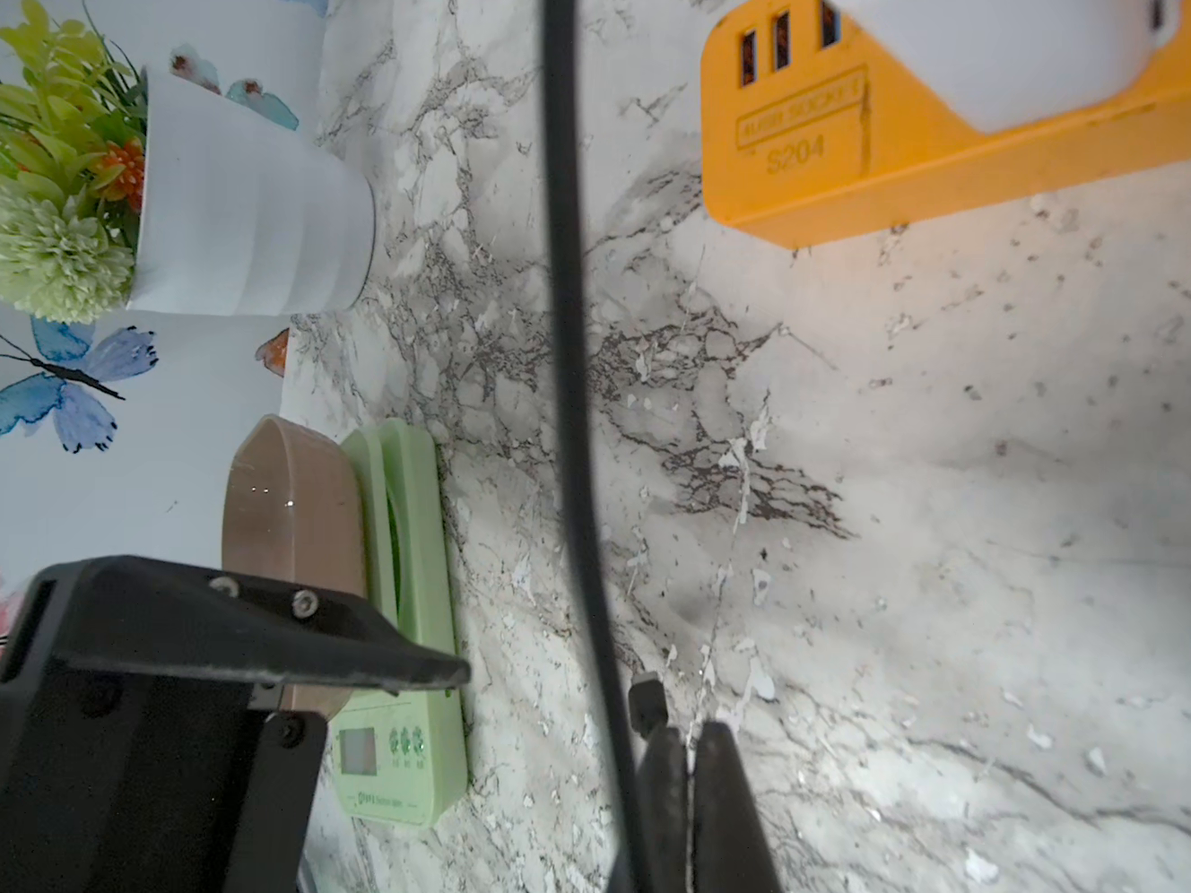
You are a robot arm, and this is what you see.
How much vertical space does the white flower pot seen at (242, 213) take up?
It's 111 millimeters tall.
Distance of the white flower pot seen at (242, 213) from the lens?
333 millimeters, roughly.
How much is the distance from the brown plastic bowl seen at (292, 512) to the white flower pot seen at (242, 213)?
Close to 183 millimeters.
